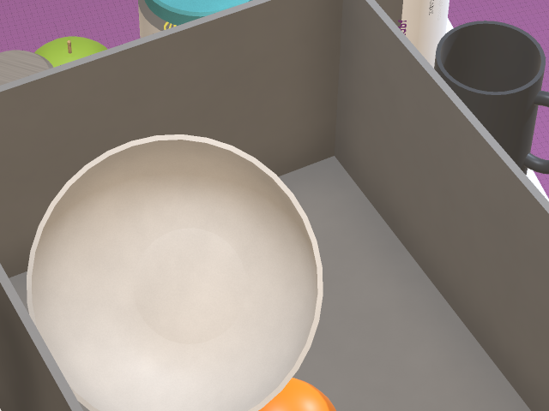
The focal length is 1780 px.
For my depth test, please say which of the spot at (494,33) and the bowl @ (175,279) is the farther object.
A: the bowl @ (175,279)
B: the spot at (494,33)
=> B: the spot at (494,33)
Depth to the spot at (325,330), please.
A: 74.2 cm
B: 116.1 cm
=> B: 116.1 cm
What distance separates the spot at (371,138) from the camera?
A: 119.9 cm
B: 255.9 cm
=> A: 119.9 cm
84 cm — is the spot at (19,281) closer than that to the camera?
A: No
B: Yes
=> A: No
